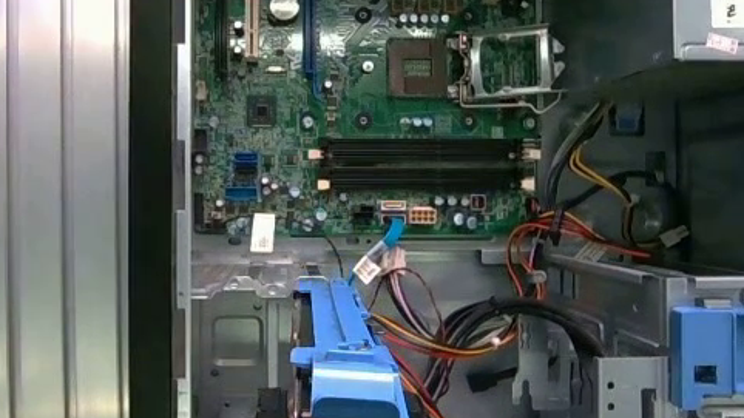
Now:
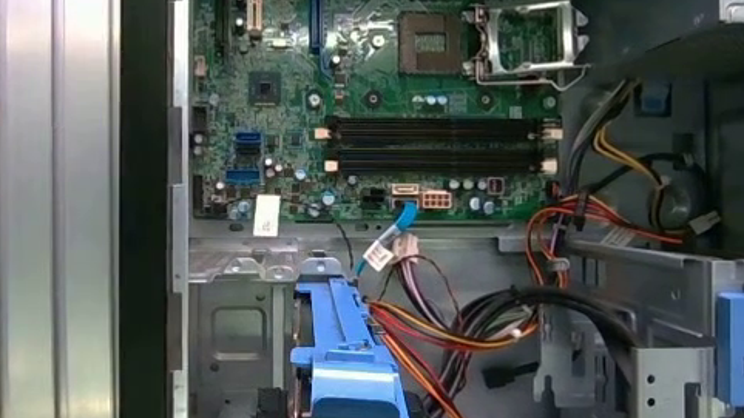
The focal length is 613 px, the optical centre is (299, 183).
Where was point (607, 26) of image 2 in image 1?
[582, 53]
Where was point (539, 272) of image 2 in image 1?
[519, 283]
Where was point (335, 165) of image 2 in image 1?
[327, 184]
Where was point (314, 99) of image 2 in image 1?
[307, 121]
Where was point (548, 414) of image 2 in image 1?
[527, 416]
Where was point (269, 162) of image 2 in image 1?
[265, 181]
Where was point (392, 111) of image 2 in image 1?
[381, 132]
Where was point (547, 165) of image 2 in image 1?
[526, 183]
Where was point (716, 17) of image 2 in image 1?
[671, 56]
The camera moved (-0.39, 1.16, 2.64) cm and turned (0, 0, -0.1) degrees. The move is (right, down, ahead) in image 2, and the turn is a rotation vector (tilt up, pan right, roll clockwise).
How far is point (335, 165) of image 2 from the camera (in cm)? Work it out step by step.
In image 1: (327, 184)
Lens distortion: small
Corrected for the turn = (327, 184) rotated by (0, 0, 0.1) degrees = (327, 184)
Disparity in y = 184 - 165 = 19 px
Pixels from centre = 184 - 183 = 1 px
Depth = (focal length * move down - pixels from centre * move ahead) / disparity = (613 * 1.16 - 1 * 2.64) / 19 = (711.08 - 2.64) / 19 = 708.44 / 19 = 37.3 cm
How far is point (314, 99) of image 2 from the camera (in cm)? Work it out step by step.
In image 1: (307, 121)
Lens distortion: small
Corrected for the turn = (307, 121) rotated by (0, 0, 0.1) degrees = (307, 121)
Disparity in y = 121 - 99 = 22 px
Pixels from centre = 121 - 183 = -62 px
Depth = (focal length * move down - pixels from centre * move ahead) / disparity = (613 * 1.16 - (-62) * 2.64) / 22 = (711.08 - (-163.68)) / 22 = 874.76 / 22 = 39.8 cm
